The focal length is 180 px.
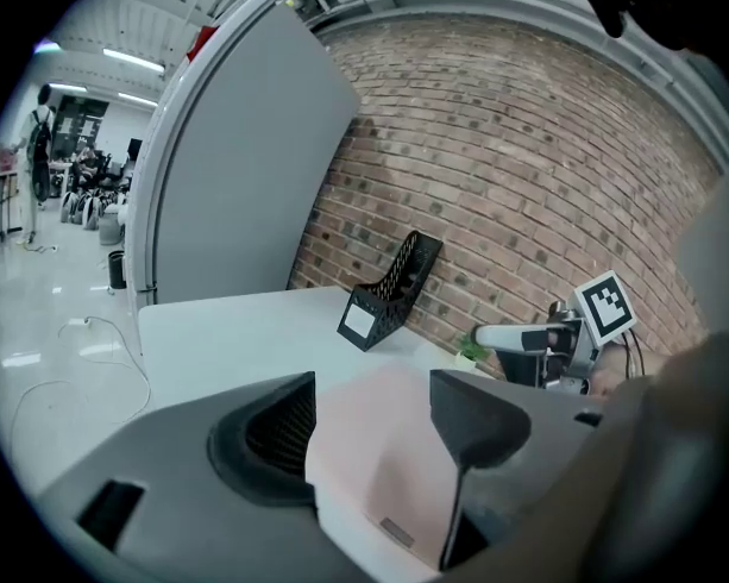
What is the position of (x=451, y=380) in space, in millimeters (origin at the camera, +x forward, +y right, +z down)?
(74, 40, 42)

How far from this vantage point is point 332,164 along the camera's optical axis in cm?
66.5

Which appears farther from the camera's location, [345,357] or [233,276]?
[233,276]

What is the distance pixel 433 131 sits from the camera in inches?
18.68

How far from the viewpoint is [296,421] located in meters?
0.066

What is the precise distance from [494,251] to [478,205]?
0.151m

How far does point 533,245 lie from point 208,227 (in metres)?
0.908

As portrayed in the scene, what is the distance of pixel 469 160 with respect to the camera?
1.456 ft

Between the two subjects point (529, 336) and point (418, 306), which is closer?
point (529, 336)

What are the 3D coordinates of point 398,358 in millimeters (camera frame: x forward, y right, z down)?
(409, 81, 161)

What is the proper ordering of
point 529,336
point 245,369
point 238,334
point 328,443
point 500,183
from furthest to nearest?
point 500,183, point 238,334, point 245,369, point 328,443, point 529,336

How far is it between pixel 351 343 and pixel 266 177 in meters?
0.518

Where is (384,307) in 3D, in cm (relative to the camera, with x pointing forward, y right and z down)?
(35.2, 4.0, 3.2)

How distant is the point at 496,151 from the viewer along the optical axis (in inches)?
15.68

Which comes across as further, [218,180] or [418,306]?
[418,306]

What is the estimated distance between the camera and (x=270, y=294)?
440 millimetres

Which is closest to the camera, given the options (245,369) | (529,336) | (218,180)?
(529,336)

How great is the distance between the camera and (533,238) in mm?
394

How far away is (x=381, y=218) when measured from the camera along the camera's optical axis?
60.1 cm

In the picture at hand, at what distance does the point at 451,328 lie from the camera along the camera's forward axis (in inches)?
21.10

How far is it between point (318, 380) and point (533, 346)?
0.964 feet

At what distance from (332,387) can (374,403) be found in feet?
0.241

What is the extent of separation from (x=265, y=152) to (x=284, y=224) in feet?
0.803
